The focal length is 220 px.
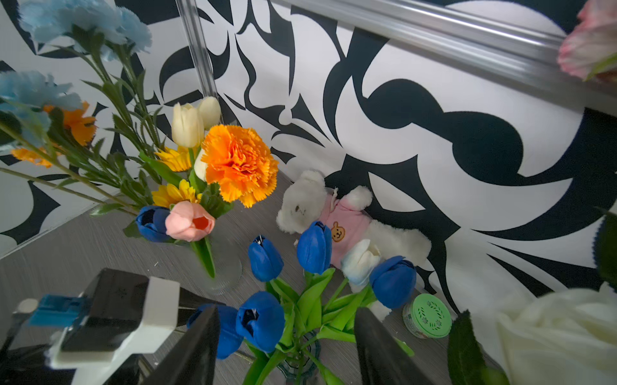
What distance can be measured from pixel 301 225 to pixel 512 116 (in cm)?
36.2

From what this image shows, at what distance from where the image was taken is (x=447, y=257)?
0.401 m

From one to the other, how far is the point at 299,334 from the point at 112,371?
174 millimetres

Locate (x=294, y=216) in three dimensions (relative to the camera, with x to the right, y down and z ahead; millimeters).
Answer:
(-6, 47, 482)

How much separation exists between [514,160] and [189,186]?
40.4 cm

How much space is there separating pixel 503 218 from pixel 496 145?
105 mm

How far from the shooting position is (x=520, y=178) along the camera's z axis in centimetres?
26.5

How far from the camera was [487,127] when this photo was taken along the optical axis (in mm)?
262

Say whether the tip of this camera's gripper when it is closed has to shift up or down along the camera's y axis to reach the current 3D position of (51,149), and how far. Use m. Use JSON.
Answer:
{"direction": "up", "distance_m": 0.087}

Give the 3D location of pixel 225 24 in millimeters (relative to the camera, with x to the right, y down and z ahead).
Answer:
(-163, -361, 489)

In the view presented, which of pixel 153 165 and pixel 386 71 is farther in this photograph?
pixel 386 71

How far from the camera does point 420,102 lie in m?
0.302

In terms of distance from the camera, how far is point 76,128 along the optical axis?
0.722 feet

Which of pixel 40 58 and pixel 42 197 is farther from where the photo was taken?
pixel 42 197

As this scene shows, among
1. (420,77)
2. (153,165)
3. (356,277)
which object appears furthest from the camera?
(420,77)

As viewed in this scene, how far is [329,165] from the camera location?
0.510 metres

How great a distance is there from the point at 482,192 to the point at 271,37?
439 millimetres

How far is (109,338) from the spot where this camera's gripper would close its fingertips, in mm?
108

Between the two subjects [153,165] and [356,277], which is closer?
[356,277]

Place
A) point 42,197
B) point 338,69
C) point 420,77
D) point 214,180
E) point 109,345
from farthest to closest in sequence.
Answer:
point 42,197, point 338,69, point 420,77, point 214,180, point 109,345

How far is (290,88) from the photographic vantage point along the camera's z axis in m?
0.464

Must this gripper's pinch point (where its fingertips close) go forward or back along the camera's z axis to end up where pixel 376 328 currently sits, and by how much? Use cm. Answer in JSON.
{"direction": "back", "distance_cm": 2.0}

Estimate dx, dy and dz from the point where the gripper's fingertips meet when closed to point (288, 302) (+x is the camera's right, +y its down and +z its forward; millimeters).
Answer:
(-10, 60, 140)

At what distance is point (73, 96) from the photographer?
0.674ft

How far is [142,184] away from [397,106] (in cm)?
37.1

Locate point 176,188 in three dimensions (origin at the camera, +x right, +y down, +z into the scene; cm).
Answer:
(-15.8, -0.8, 28.5)

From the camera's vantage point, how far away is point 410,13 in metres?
0.237
